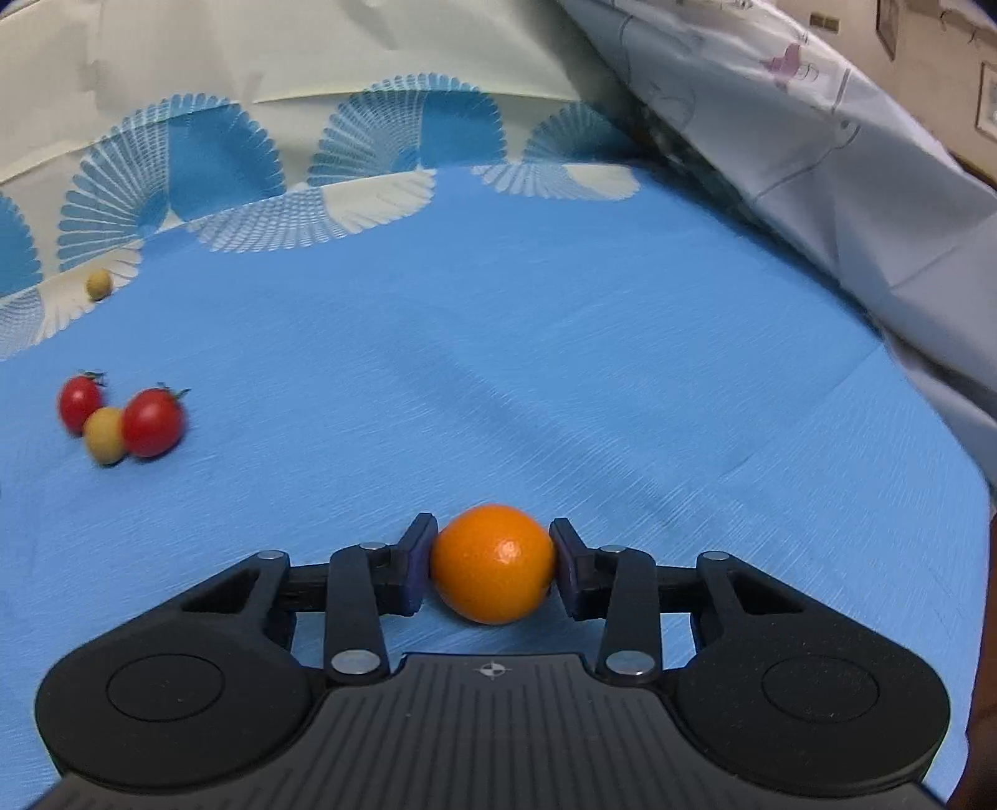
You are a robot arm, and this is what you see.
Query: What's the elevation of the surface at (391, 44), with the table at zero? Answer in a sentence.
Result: It's 170 mm up.
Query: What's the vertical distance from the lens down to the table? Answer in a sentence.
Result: It's 147 mm up.
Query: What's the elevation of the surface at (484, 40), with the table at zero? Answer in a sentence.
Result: It's 177 mm up.
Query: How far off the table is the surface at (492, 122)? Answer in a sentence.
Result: Its height is 60 mm.
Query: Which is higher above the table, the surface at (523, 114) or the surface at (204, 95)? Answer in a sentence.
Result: The surface at (204, 95) is higher.
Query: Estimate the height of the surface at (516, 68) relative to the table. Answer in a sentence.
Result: Its height is 140 mm.
